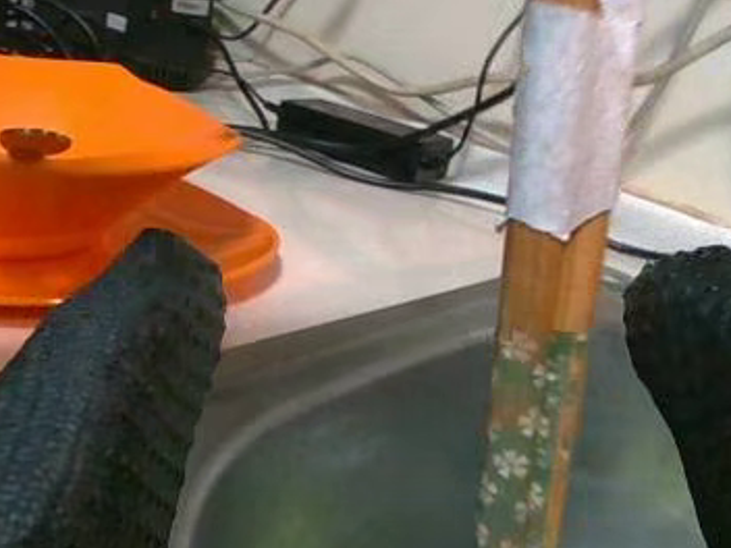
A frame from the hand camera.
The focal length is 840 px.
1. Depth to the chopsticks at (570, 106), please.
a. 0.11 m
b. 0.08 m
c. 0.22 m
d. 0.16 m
b
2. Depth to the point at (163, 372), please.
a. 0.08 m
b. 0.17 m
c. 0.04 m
a
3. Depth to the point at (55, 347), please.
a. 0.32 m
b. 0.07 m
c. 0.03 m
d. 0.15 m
b
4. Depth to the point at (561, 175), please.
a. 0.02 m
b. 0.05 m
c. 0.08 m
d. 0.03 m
c
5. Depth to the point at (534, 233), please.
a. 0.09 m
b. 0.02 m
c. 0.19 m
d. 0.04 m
a
